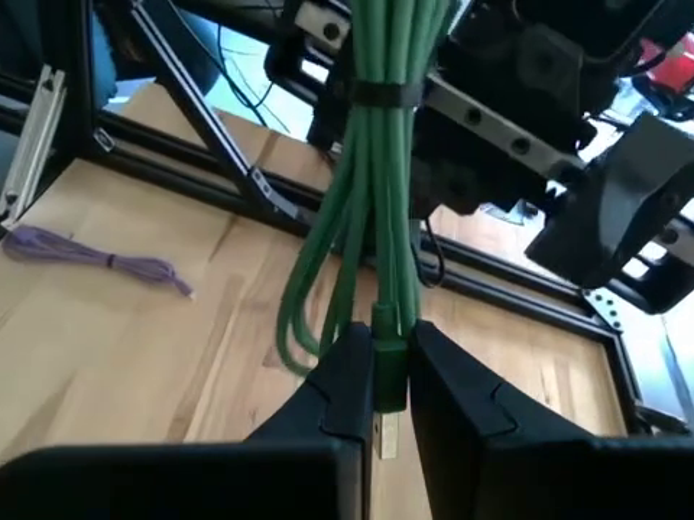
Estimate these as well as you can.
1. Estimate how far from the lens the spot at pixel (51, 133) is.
0.472 m
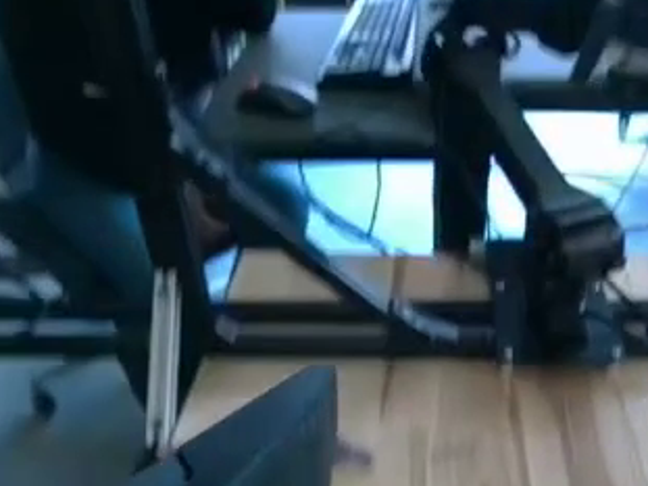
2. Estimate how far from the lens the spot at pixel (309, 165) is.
1.005 m
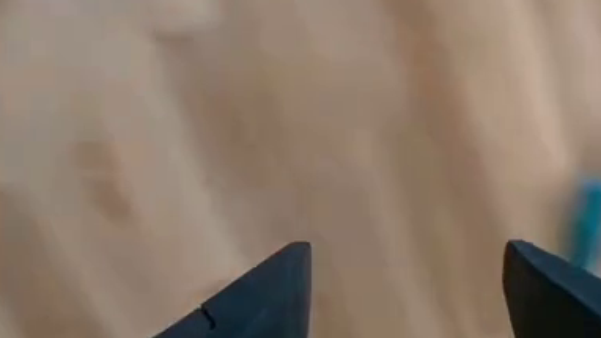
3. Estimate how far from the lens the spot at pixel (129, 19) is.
0.280 m
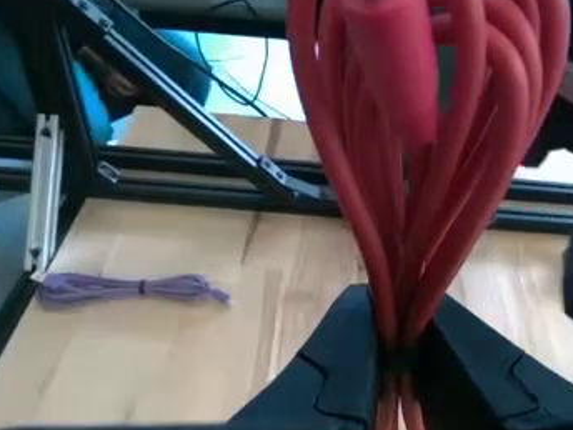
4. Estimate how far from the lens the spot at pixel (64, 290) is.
0.527 m
